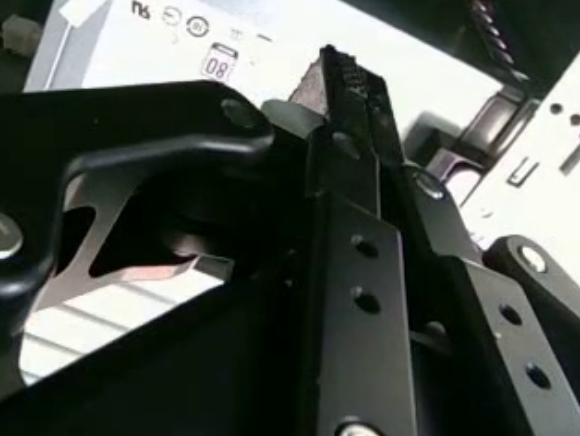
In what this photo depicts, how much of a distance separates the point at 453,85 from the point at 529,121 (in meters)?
0.024

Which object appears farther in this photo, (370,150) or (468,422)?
(370,150)

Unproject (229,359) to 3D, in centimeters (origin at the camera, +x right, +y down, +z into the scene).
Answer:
(-0.6, 1.5, 8.1)

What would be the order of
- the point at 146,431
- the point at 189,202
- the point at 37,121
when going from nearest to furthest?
the point at 146,431
the point at 37,121
the point at 189,202

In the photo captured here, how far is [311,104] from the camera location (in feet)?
0.496

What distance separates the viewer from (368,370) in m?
0.076

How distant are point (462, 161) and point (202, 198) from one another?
0.128 metres

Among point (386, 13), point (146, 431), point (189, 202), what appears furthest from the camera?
point (386, 13)

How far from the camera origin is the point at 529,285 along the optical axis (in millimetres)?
113

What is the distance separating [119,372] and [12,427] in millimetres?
12

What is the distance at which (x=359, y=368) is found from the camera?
0.075 metres

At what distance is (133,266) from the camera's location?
0.363 feet

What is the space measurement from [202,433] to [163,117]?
0.050 meters

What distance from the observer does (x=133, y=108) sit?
105 mm

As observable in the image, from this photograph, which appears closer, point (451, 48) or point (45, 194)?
point (45, 194)

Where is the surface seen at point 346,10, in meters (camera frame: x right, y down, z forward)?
(0.016, -0.059, 0.204)

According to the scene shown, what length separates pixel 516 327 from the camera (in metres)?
0.094

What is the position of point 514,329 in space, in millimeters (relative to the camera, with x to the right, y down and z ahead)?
(28, 14, 94)

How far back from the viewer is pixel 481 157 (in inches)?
8.87

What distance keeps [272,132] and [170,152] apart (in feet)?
0.067

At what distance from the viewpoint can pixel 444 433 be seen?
0.275 ft

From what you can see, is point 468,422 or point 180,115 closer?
point 468,422

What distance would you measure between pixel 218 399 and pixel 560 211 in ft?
1.316
